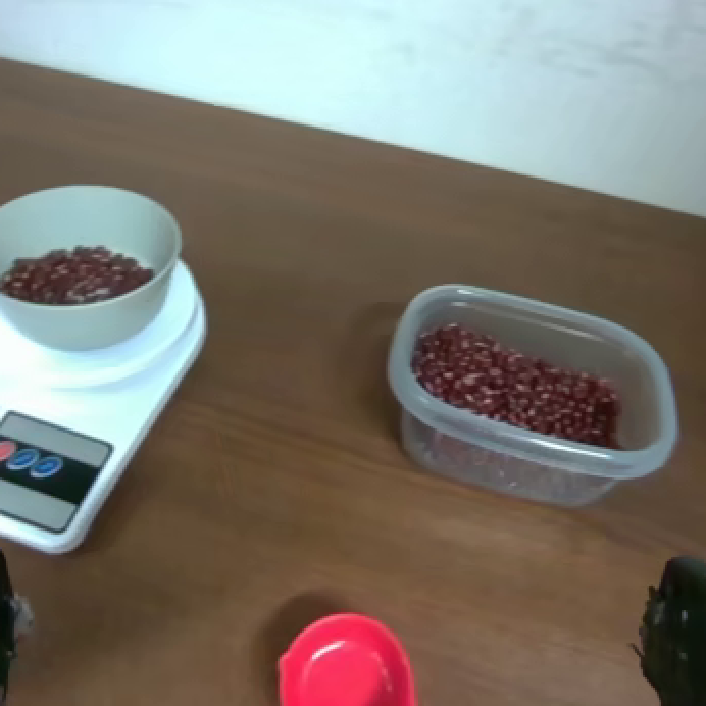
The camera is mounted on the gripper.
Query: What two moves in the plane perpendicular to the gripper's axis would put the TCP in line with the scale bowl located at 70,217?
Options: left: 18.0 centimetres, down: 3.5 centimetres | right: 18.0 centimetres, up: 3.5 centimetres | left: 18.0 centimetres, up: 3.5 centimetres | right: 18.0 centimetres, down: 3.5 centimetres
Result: left: 18.0 centimetres, down: 3.5 centimetres
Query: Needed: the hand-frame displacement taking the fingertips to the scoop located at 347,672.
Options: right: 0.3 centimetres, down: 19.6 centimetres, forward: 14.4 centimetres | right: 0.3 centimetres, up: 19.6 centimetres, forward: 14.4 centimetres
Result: right: 0.3 centimetres, down: 19.6 centimetres, forward: 14.4 centimetres
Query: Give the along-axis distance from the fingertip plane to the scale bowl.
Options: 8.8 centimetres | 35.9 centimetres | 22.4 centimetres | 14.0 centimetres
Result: 35.9 centimetres
